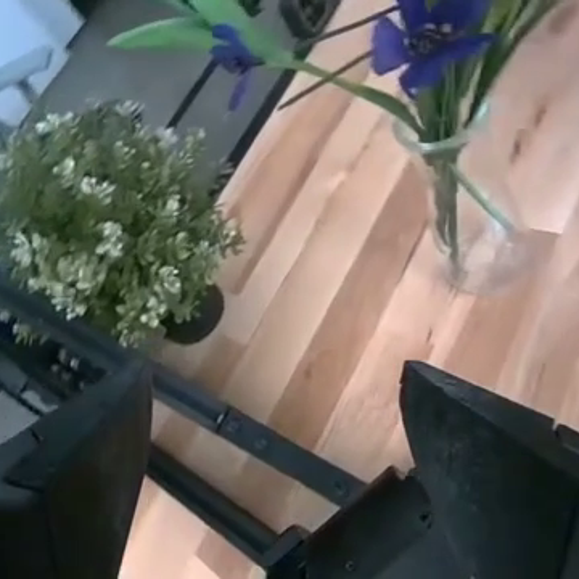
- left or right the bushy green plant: Left
